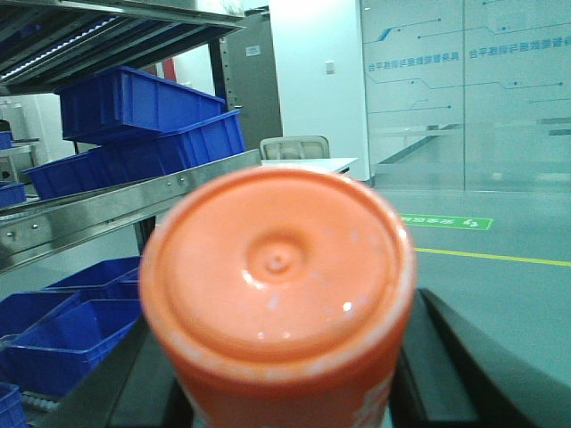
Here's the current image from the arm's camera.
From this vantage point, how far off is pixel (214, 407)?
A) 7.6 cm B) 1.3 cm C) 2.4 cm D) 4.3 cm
A)
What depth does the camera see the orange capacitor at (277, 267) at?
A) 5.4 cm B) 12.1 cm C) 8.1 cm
C)
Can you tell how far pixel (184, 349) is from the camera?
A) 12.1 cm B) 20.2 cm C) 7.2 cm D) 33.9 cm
C)
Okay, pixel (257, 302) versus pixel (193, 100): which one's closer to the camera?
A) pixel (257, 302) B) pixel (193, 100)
A)
